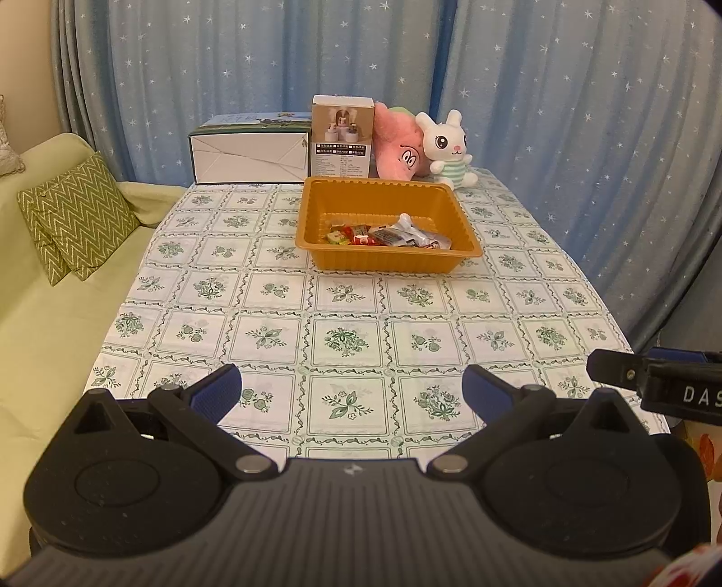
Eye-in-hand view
> would the zigzag cushion at (77, 217) travel farther from the camera or closer to it on its way to the snacks?
closer
> Taking the pink plush at (400, 147) as the reference, is the orange tray at (384, 260) closer or farther from the camera's point of view?
closer
> Which side of the image would the white box at (248, 158) move toward on its way to the white rabbit plush at (447, 147), the left or the right?
right
> relative to the orange tray at (384, 260), is the white rabbit plush at (447, 147) down or up in the photo
up
> With the gripper fingers opening to 400 millimetres, is the orange tray at (384, 260) too wide to fit between them?
no
